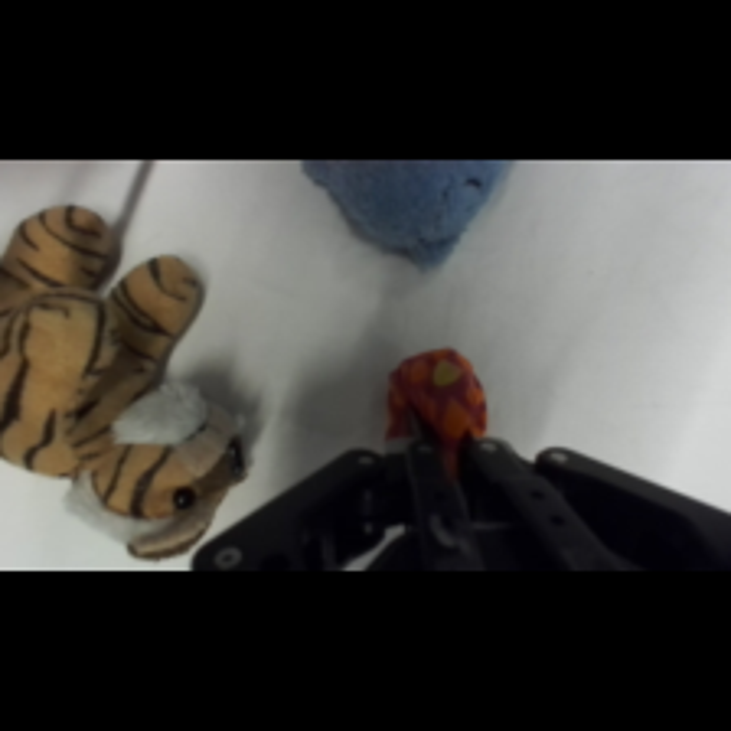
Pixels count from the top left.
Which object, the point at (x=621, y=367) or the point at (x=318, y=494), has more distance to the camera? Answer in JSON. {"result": "point at (x=621, y=367)"}
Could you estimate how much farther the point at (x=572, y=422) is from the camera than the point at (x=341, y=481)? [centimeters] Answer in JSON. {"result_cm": 11.7}
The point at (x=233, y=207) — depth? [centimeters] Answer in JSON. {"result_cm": 18.2}
